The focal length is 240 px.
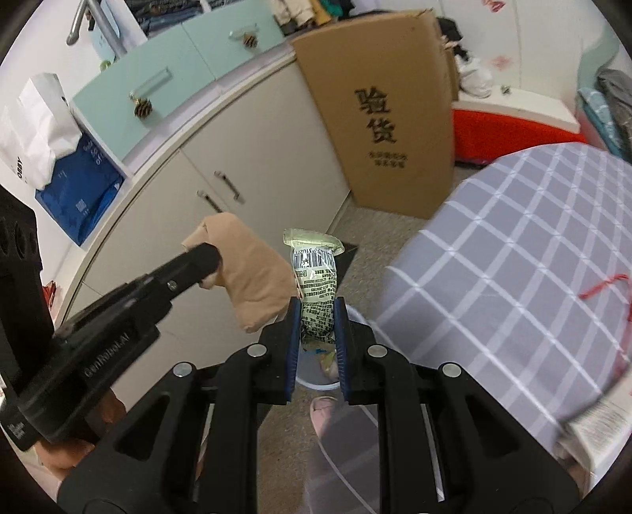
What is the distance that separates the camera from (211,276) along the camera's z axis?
13.1 centimetres

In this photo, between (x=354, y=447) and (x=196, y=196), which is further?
(x=196, y=196)

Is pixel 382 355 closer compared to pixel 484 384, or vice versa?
pixel 382 355

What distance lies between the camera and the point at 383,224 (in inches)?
42.23

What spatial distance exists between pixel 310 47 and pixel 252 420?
33.10 inches

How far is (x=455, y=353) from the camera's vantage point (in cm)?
11.7

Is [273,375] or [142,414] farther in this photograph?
[273,375]

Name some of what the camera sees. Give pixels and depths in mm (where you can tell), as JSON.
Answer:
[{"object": "worktop", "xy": [514, 245], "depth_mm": 136}, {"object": "printed packet", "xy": [593, 431]}, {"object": "crumpled green-and-white snack wrapper", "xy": [316, 285], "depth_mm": 119}, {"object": "red string", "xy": [604, 285]}, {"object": "bin", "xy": [320, 376], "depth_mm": 719}]

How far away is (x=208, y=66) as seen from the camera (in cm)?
52.4

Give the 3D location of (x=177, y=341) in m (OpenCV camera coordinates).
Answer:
(-0.386, 0.273, 0.561)

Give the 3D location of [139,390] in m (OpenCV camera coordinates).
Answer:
(-0.501, 0.416, 0.455)

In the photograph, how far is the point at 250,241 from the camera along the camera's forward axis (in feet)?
0.473

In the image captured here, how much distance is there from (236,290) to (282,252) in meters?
0.713

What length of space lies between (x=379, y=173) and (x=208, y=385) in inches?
38.47

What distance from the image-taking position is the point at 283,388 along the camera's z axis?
0.062 metres

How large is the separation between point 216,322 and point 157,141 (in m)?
0.546

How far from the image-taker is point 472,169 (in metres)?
1.045

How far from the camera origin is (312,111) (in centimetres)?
80.5
